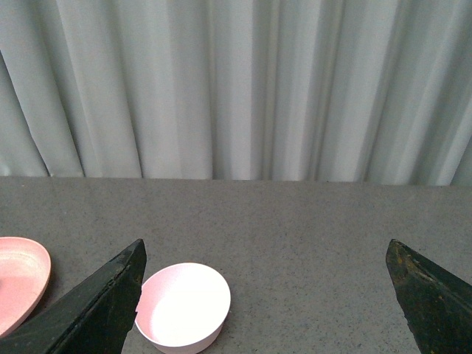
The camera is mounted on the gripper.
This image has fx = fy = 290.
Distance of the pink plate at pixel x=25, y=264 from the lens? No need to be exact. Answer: 47 centimetres.
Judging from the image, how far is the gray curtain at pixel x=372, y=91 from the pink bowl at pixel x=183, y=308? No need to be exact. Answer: 55 centimetres.
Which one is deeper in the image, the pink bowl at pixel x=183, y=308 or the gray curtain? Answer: The gray curtain.
